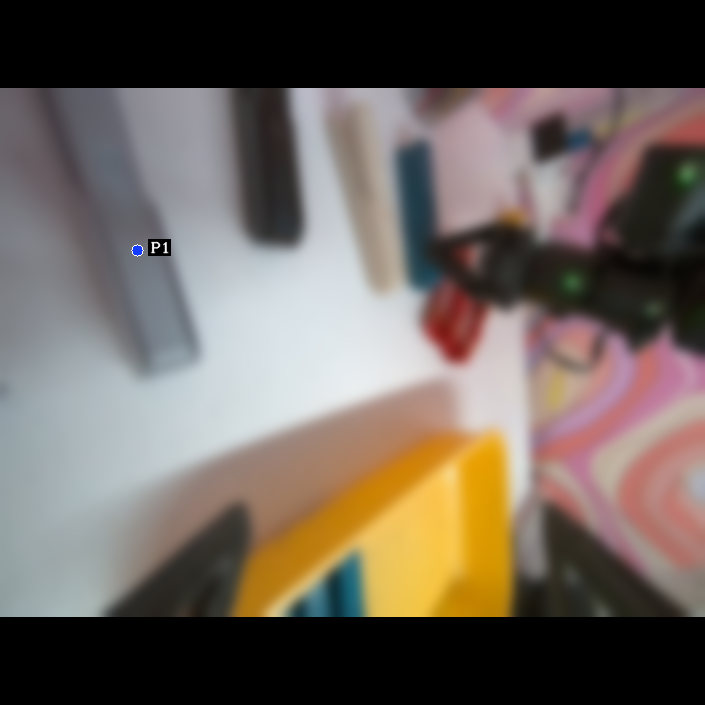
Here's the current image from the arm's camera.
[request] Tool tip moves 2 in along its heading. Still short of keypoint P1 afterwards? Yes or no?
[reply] Yes.
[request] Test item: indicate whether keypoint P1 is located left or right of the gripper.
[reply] left
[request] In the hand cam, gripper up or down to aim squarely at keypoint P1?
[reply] up
